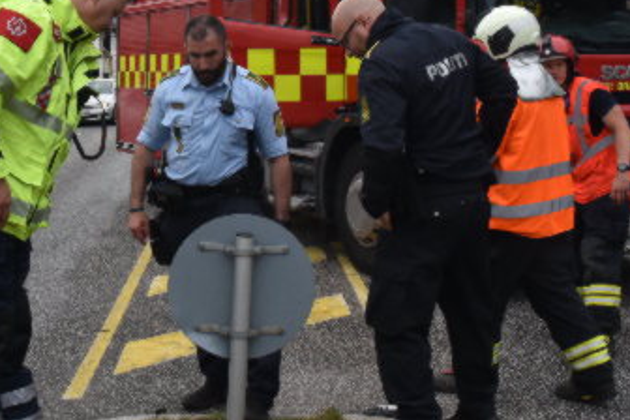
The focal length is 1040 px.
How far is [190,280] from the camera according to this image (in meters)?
3.84

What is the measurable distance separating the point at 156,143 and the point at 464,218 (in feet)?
4.98

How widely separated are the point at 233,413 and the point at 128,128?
863cm

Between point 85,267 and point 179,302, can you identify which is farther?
point 85,267

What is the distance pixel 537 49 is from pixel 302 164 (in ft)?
11.6

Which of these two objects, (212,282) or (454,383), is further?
(454,383)

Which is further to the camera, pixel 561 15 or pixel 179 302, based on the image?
pixel 561 15

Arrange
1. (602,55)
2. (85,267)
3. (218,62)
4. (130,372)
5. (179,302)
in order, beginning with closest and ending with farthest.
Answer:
(179,302)
(218,62)
(130,372)
(602,55)
(85,267)

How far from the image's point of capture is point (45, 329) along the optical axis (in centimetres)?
646

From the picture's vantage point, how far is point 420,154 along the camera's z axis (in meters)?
4.16

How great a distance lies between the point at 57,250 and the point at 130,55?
11.8 feet

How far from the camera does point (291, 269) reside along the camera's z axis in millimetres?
3861

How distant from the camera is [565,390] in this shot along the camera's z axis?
515cm

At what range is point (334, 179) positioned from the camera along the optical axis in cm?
804

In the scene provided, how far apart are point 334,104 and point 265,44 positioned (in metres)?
0.84

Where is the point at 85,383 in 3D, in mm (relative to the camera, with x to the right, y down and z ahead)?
(-1189, 897, 5334)

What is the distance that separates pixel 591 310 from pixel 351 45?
240cm

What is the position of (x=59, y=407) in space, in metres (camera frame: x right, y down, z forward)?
(-1.23, 0.95, 4.96)

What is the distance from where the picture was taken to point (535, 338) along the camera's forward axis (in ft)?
20.4

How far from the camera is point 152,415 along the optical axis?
4618 mm

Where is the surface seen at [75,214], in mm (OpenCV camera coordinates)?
(-2683, 56, 11465)

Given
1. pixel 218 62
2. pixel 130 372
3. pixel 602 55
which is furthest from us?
pixel 602 55

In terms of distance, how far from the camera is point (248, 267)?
12.5 feet
